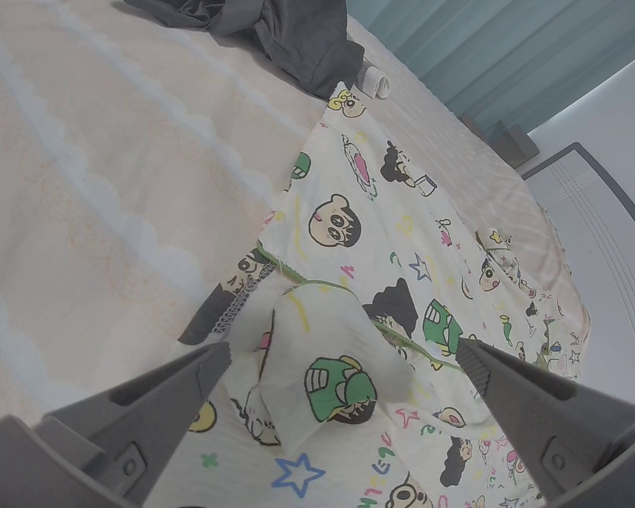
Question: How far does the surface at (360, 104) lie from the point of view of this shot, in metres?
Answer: 0.221 metres

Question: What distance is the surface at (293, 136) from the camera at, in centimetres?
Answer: 18.8 centimetres

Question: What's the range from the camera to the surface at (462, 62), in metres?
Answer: 0.878 metres

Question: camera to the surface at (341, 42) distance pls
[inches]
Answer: 8.6 inches

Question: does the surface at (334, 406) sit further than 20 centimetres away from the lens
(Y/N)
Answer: N

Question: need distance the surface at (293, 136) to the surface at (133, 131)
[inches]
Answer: 4.8 inches

